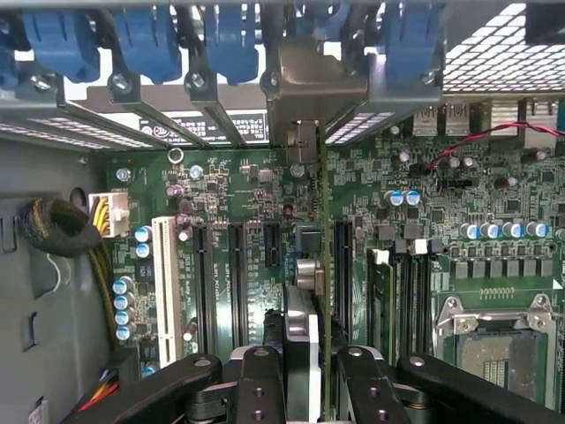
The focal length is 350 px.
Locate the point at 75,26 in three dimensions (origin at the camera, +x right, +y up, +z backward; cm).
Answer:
(-4.6, 4.2, -7.6)

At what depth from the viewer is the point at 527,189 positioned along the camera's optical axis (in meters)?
0.20

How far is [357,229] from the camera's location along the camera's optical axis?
0.670 feet

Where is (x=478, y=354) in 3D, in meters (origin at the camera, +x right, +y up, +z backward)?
(0.121, -0.085, -0.211)

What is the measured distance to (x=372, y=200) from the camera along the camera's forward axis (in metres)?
0.20

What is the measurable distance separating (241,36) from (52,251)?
119mm

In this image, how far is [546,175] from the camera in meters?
0.20

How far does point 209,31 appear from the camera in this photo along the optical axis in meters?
0.08

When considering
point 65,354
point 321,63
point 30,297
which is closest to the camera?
point 321,63

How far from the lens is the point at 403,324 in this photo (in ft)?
0.68

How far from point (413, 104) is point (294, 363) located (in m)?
0.09

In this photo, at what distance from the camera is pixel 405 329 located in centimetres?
20.8

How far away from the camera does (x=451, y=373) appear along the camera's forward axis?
0.304 ft

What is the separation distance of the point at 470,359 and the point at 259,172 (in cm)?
17.2

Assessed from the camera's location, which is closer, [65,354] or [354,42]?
[354,42]

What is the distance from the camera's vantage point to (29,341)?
0.479 feet

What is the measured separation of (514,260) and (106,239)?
23.9 cm

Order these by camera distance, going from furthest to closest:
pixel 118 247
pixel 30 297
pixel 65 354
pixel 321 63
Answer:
pixel 118 247 → pixel 65 354 → pixel 30 297 → pixel 321 63

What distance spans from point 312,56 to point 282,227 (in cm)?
12.5

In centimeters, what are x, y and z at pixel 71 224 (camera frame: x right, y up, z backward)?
(-9.6, -0.4, -15.8)

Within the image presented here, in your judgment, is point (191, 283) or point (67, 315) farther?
point (191, 283)

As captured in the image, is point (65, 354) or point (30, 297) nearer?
point (30, 297)

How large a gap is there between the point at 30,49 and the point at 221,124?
61 millimetres
